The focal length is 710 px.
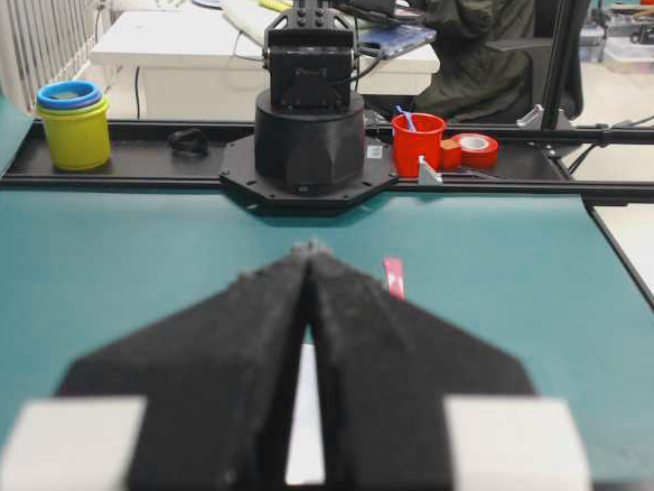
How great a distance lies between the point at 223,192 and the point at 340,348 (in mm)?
764

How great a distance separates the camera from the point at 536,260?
2.367ft

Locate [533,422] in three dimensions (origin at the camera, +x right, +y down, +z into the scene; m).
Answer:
(0.018, 0.015, 0.063)

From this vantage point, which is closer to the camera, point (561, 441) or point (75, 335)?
point (561, 441)

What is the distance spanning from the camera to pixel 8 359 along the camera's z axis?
569mm

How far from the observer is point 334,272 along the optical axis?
10.1 cm

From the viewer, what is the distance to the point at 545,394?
0.56m

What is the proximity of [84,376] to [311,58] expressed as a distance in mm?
694

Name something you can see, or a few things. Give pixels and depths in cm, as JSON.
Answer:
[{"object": "red cup", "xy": [417, 145], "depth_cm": 84.9}, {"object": "yellow cup", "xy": [73, 127], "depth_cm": 82.9}, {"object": "spoon", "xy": [392, 278], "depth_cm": 66.7}]

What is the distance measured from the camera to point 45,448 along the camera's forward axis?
0.06m

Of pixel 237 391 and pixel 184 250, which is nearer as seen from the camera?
pixel 237 391

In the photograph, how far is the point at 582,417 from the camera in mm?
534

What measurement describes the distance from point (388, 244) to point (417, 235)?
0.04 meters

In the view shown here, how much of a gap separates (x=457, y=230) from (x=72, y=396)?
0.72m

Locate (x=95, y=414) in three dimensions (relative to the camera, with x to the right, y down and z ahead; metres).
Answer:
(-0.020, 0.015, 0.063)

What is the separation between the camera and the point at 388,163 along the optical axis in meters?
0.88

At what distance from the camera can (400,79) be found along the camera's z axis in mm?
1440

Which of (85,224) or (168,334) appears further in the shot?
(85,224)
